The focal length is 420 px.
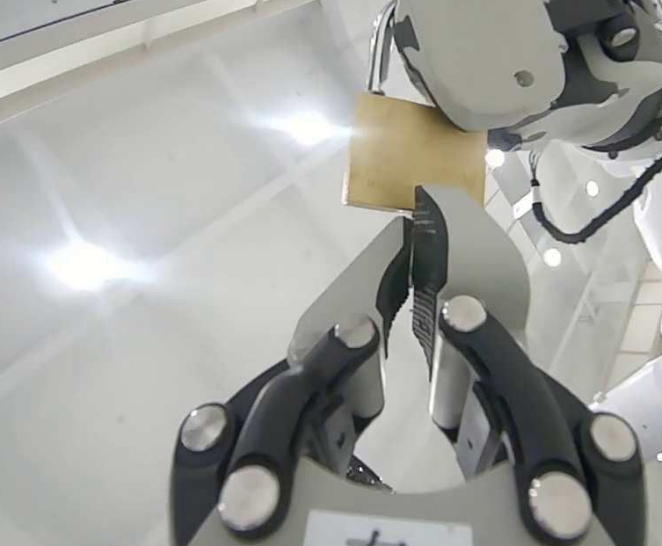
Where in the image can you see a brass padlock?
(412, 158)

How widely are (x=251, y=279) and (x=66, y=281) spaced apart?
51.40 inches

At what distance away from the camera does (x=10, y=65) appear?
2.622m

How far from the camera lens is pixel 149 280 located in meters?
3.320

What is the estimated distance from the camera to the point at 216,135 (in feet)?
11.286

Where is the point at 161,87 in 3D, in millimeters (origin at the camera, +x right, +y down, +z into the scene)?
(-1309, -1434, 3248)

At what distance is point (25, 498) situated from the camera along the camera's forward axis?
3038 millimetres

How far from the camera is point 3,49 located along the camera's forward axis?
8.573 ft

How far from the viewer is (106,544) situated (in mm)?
3247

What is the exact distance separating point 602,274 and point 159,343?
5.253 meters

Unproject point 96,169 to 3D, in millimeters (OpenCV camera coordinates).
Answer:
(-1687, -750, 3149)

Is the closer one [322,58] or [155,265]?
[155,265]

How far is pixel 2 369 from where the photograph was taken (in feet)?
9.914

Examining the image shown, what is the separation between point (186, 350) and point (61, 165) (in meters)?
1.618

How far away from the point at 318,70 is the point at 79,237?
2.428 m

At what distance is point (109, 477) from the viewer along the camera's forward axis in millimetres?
3300

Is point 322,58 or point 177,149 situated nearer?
point 177,149

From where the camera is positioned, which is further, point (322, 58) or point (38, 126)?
point (322, 58)
